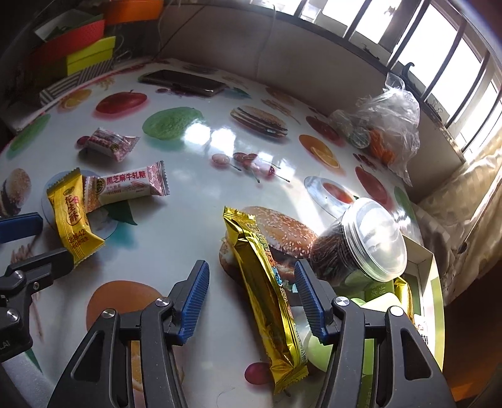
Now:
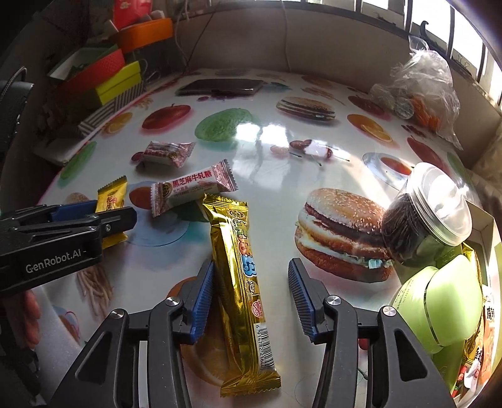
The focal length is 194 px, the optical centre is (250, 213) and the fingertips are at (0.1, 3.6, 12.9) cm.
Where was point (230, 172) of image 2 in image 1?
[164, 175]
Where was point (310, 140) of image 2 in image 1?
[254, 155]
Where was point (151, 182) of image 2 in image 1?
[89, 173]
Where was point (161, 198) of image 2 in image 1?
[94, 194]
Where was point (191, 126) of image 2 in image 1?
[142, 118]
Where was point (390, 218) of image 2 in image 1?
[321, 245]
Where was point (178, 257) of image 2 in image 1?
[104, 257]
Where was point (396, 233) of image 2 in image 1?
[325, 261]
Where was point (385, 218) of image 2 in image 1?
[316, 244]
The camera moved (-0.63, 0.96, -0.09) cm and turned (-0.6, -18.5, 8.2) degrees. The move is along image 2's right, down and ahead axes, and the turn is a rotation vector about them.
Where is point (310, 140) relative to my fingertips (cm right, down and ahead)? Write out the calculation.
In image 1: (254, 155)
Lens distortion: small
With the camera's turn undone = (254, 155) rotated by (0.6, 18.5, -8.2) degrees = (310, 145)
Shift in y = 145 - 140 = 5 px, too small to triangulate
Depth by eye: about 20.8 cm
Right of the camera: about 7.1 cm
Down from the camera: about -8.5 cm
From the fingertips = (right, down, depth) - fingertips = (7.1, -8.5, 20.8) - (0.1, 3.6, 12.9) = (7.0, -12.1, 7.9) cm
If I closed now, would that point be between the fingertips? no
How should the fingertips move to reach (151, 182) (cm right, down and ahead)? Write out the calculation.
In image 1: (89, 173)
Lens distortion: too large to triangulate
Depth by eye: about 17.9 cm
Right of the camera: about -10.1 cm
Down from the camera: about -3.2 cm
From the fingertips = (right, down, depth) - fingertips = (-10.1, -3.2, 17.9) - (0.1, 3.6, 12.9) = (-10.2, -6.8, 5.0) cm
If I closed now, would that point be between the fingertips? no
